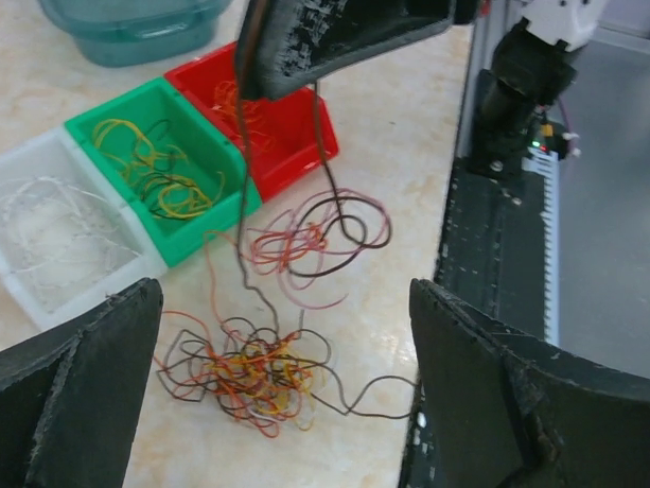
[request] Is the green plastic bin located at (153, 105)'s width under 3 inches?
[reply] No
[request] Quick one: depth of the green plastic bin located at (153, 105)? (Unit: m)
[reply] It's 0.512 metres away.
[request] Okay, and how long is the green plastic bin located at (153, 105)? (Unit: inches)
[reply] My estimate is 7.2 inches.
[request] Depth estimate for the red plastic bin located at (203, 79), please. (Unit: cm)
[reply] It's about 54.1 centimetres away.
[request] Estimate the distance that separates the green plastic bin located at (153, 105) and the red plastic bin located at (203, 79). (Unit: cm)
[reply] They're about 7.0 centimetres apart.
